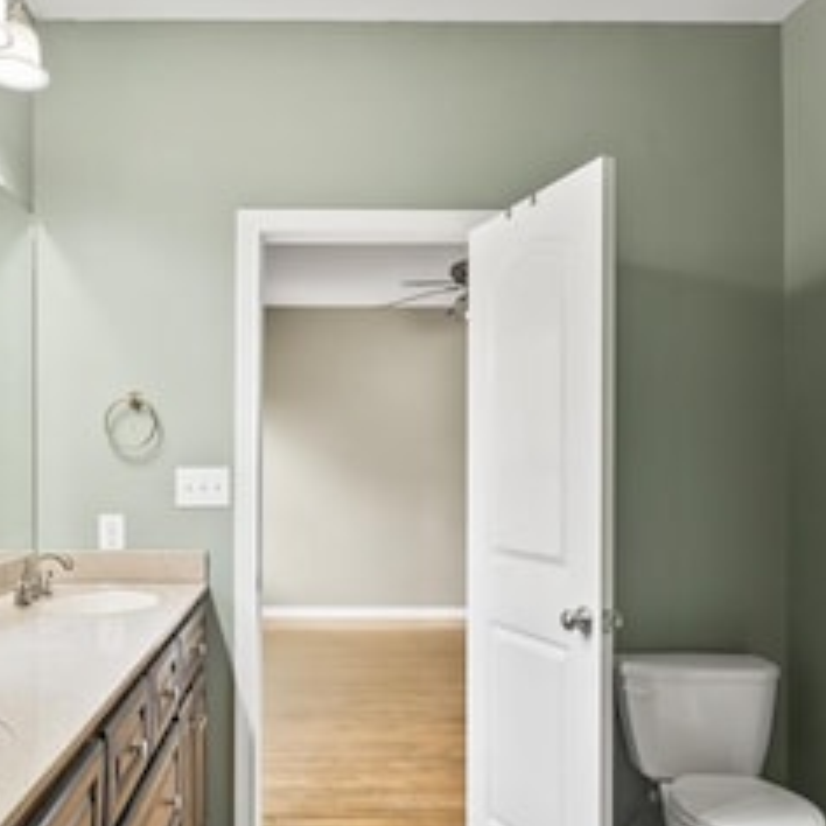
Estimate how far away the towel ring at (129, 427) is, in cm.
281.8
